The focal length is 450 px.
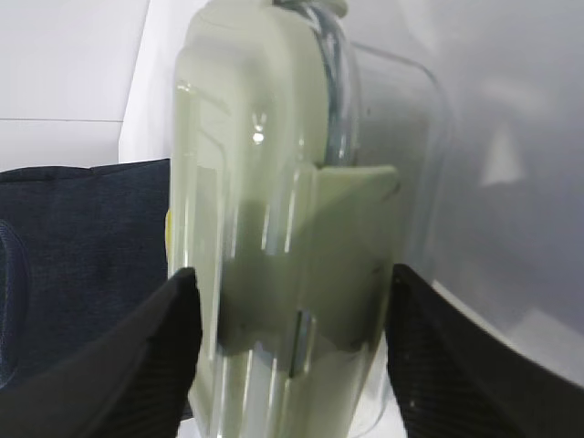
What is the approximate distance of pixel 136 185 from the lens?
0.41 meters

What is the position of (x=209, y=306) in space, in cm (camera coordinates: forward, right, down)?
(13.3, -2.5, 3.1)

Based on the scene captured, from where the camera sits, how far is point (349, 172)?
0.09 metres

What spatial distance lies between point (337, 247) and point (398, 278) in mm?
24

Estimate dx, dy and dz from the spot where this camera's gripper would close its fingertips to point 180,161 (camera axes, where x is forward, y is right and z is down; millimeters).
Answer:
(28, -37, -39)

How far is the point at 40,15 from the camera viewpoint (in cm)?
54.9

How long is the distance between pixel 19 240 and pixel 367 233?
311 millimetres

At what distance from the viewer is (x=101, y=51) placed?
63.6 cm

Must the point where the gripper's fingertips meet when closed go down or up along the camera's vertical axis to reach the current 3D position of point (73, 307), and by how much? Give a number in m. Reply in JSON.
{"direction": "down", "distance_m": 0.052}

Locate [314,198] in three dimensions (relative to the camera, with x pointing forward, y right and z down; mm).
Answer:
(86, 4, -1)

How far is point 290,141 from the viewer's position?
8.7 centimetres

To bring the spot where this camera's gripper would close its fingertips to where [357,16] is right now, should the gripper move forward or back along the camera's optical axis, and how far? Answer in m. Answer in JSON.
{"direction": "forward", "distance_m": 0.037}

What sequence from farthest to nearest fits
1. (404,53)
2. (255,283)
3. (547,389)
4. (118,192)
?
1. (118,192)
2. (404,53)
3. (255,283)
4. (547,389)

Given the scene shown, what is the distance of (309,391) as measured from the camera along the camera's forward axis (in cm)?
10.2

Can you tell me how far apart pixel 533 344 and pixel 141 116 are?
0.62m

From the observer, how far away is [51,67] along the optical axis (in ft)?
2.16

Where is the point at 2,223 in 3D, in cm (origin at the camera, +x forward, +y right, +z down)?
(32.8, -21.2, 1.5)

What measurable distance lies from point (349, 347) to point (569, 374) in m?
0.05

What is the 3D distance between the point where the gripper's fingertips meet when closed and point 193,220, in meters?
0.04

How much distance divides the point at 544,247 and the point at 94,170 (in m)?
0.41

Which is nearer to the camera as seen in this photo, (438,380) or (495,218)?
(438,380)

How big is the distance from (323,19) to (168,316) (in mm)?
69

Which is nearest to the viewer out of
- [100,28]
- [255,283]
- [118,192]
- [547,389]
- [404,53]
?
[547,389]

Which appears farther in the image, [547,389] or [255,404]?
[255,404]

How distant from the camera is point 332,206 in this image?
0.09 m

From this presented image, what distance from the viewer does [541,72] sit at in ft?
0.33
